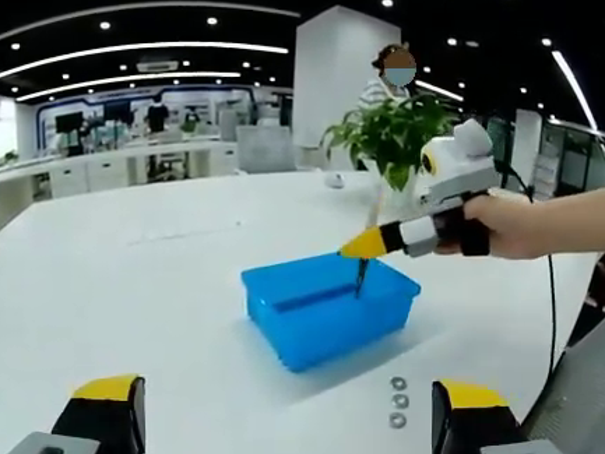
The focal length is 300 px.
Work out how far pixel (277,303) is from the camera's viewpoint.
around 1.1ft
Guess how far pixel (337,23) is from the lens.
around 8.8ft
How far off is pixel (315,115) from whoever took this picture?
around 10.7ft
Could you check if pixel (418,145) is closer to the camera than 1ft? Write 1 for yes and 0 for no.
0
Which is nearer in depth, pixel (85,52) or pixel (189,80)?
pixel (85,52)
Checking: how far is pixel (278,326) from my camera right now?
around 0.8ft
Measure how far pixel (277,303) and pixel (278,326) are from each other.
around 0.3ft
